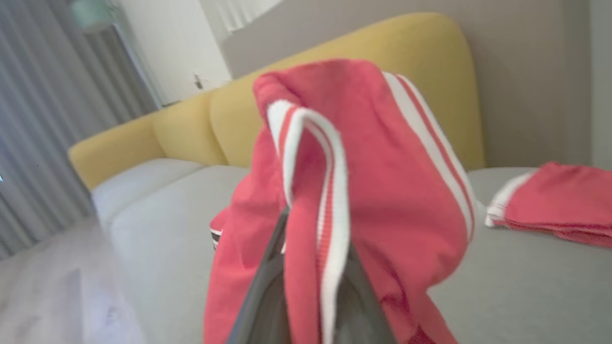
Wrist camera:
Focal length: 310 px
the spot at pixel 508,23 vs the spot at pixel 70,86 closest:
the spot at pixel 508,23
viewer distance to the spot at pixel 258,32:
1.45 m
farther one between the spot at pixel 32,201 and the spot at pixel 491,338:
the spot at pixel 32,201
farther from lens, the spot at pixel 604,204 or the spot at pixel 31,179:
the spot at pixel 31,179
